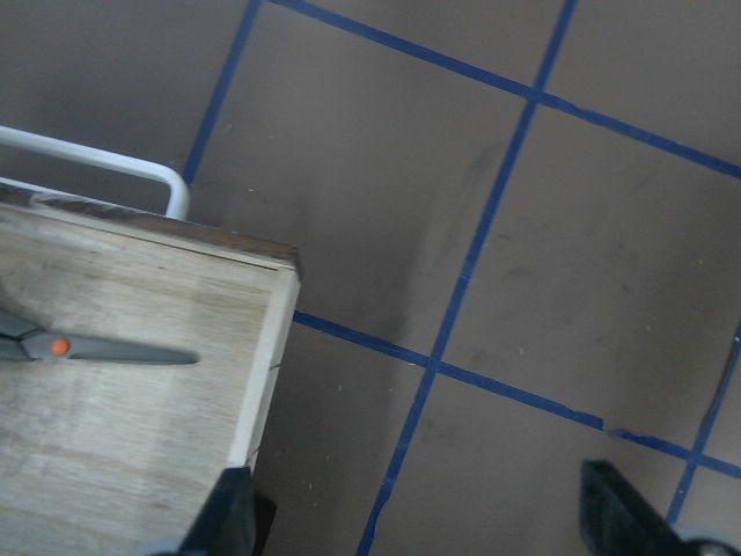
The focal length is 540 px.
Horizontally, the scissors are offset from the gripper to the left.
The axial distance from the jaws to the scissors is 16.5 cm.
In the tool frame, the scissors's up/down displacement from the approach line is 0.3 cm up.
